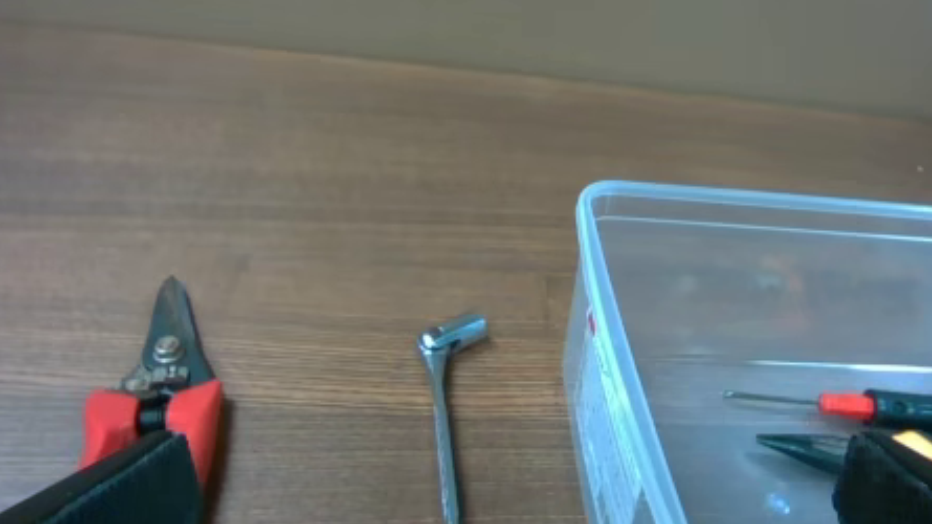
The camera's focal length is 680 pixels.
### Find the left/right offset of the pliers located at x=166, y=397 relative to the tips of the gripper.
0.144 m left

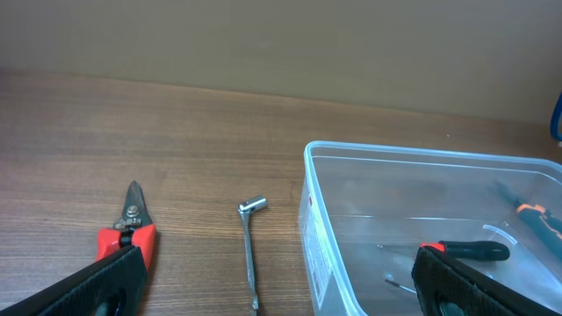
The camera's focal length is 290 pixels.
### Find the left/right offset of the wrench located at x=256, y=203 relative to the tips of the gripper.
0.028 m left

